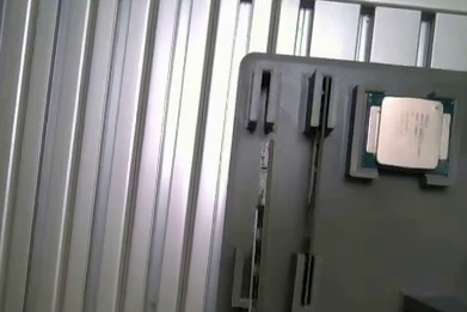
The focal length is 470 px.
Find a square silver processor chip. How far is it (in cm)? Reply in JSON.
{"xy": [407, 135], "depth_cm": 28.0}
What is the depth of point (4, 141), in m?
0.31
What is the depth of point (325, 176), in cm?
29.6
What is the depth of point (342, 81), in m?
0.29
